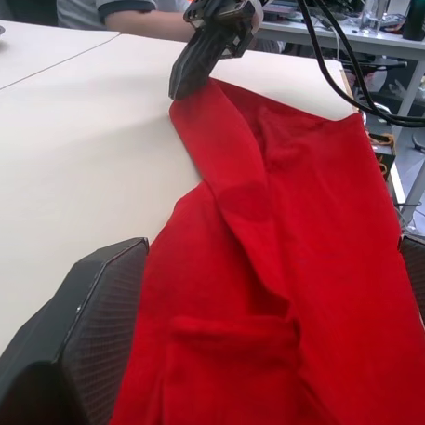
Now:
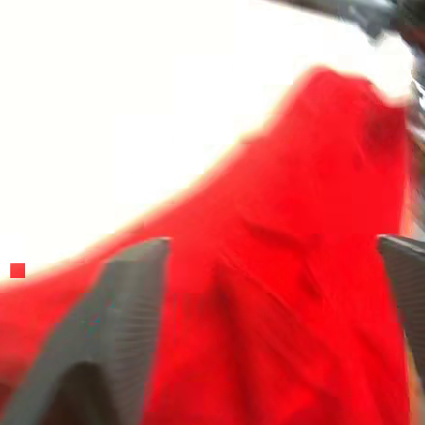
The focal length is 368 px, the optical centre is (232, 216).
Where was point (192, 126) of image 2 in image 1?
[109, 200]
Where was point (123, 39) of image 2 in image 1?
[23, 107]
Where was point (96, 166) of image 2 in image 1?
out of view
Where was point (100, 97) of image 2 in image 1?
out of view
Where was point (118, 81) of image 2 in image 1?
[15, 158]
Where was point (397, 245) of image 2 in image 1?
on the gripper
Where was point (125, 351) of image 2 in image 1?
on the gripper
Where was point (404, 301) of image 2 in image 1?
on the gripper
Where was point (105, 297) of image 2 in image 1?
on the gripper
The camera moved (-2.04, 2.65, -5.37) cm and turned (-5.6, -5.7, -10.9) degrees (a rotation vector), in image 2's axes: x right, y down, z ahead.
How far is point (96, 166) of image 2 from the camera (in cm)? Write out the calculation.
Match in image 1: out of view, so can't triangulate
Depth ~ 25.4 cm
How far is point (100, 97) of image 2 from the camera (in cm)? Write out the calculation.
Match in image 1: out of view, so can't triangulate
Depth ~ 32.6 cm
